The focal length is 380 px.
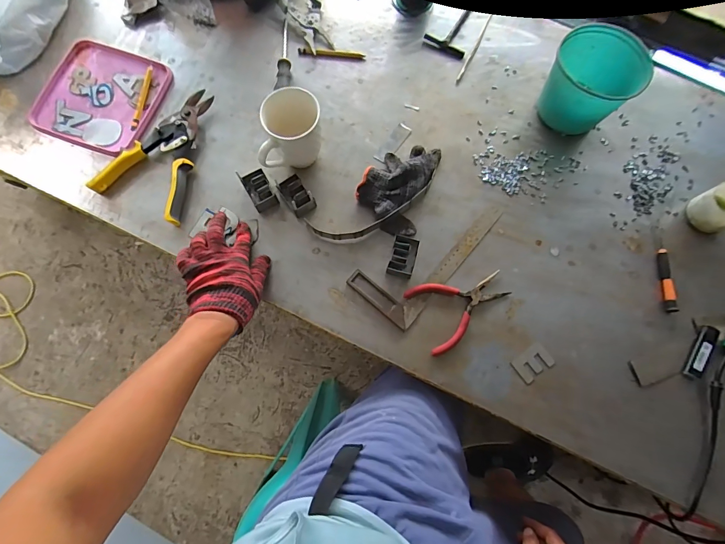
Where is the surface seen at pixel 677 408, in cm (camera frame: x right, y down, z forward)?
(44.1, 19.2, 53.0)

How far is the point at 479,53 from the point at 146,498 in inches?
58.87

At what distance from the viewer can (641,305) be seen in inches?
22.05

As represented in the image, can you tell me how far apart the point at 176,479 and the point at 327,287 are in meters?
1.04

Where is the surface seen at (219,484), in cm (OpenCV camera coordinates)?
(-45.3, 67.2, 119.8)

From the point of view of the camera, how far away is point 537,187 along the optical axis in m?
0.61

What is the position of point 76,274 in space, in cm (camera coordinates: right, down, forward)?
(-103.0, 0.8, 136.1)

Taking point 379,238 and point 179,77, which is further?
point 179,77

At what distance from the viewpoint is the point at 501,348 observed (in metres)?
0.55

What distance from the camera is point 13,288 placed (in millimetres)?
1344

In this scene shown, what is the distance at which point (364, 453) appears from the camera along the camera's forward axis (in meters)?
0.47

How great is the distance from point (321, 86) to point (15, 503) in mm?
649

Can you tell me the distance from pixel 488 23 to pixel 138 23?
642 millimetres

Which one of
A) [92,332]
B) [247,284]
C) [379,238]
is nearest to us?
[247,284]

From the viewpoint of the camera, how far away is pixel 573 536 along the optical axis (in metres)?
0.70

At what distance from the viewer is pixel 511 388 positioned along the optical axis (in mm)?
535

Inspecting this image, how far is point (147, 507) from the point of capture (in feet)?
3.85

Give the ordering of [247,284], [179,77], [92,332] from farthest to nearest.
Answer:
[92,332]
[179,77]
[247,284]

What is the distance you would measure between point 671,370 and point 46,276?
1.78 meters

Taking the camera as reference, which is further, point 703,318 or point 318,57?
point 318,57

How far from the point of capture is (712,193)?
0.56 meters

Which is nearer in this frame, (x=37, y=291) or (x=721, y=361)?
(x=721, y=361)

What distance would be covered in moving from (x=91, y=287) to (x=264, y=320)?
0.64 m
